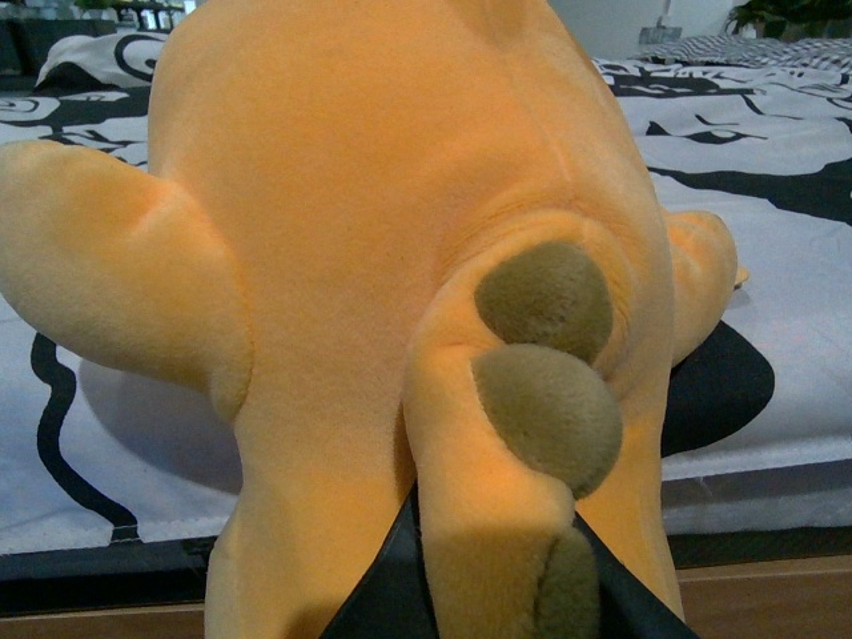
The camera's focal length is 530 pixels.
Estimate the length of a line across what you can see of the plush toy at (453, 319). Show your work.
Physical span ≈ 18.6 cm
Endpoints: (23, 319), (719, 319)
Span in pixels = 719 - 23 = 696 px
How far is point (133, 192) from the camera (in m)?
0.099
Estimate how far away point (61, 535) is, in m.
0.143
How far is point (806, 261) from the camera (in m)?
0.211
